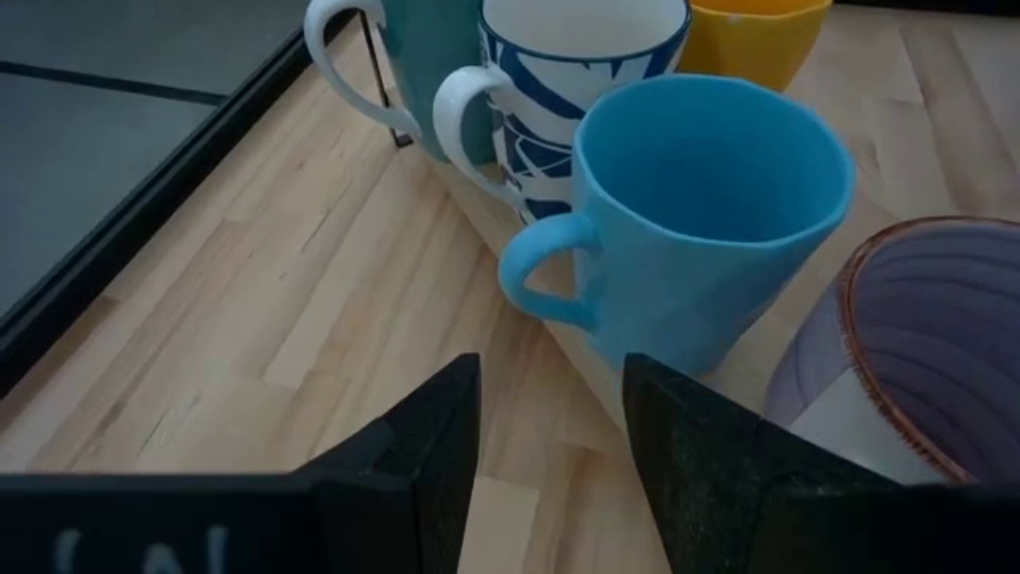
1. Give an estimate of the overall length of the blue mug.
117 millimetres
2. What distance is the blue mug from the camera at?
220 millimetres
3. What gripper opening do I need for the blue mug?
76 millimetres
